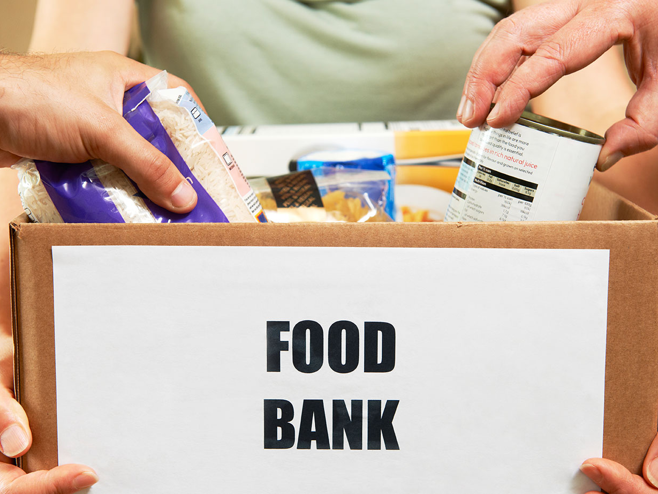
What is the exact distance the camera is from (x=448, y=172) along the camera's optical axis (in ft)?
2.31

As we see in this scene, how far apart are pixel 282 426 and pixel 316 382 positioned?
45 mm

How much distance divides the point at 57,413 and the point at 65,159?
20 centimetres

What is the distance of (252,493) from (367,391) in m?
0.13

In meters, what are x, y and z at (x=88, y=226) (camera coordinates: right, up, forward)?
(-0.18, 0.02, 0.39)

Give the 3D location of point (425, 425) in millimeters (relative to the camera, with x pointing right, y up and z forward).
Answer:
(76, -141, 399)

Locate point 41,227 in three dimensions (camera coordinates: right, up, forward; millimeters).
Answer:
(-222, 15, 395)

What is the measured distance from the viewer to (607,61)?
77 centimetres

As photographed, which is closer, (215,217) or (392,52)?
(215,217)

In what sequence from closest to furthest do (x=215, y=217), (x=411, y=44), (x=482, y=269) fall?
(x=482, y=269)
(x=215, y=217)
(x=411, y=44)

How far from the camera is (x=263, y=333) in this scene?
40cm

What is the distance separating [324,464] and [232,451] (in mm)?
74

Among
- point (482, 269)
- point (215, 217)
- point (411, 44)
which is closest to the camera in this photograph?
point (482, 269)

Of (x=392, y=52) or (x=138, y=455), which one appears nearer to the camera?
(x=138, y=455)

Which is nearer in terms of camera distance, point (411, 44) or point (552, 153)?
point (552, 153)

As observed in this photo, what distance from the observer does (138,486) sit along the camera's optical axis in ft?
1.35

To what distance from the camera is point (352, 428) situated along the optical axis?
0.41 meters

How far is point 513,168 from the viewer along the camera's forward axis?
439 millimetres

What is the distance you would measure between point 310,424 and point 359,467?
0.05 meters

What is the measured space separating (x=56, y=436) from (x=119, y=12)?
0.64 metres

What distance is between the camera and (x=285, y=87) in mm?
880

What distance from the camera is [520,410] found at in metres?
0.40

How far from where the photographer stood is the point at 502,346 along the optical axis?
391 mm
